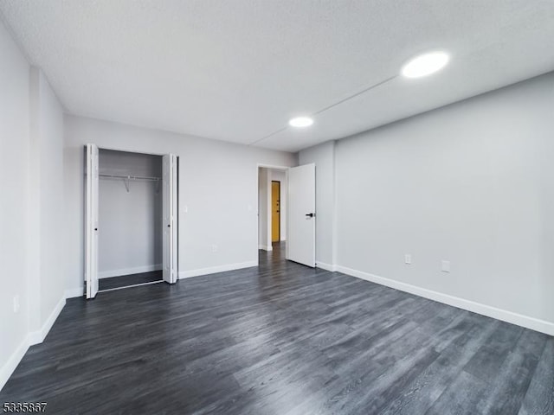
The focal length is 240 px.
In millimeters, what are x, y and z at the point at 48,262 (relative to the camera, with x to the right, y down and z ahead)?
(-2277, 549, 2400)

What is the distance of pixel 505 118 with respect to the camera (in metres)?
2.50

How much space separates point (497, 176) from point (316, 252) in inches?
118

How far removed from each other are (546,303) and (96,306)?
4737mm

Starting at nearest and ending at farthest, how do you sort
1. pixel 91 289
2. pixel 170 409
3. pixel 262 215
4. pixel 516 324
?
pixel 170 409 < pixel 516 324 < pixel 91 289 < pixel 262 215

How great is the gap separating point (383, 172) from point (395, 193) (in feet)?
1.26

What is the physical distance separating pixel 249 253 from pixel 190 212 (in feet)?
4.68

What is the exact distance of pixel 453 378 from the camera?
1.69m

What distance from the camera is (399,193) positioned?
3.47 m

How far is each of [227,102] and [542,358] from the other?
12.2ft

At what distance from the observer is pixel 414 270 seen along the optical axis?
3.29 meters

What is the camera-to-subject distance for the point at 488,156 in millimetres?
2621

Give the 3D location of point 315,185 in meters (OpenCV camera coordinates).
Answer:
(0.77, -0.44, 4.80)

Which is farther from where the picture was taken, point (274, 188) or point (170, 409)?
point (274, 188)

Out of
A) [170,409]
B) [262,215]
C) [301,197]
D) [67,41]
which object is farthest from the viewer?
[262,215]

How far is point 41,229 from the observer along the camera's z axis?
2.18m

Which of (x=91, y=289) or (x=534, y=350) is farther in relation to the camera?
(x=91, y=289)

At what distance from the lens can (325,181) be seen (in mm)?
4625

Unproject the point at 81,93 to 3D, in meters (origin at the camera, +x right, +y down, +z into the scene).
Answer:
(-2.11, -1.23, 2.60)

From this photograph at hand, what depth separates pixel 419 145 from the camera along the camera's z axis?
127 inches

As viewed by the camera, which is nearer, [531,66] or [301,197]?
[531,66]

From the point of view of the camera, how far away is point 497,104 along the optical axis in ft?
8.37

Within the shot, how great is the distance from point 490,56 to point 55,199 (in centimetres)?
436
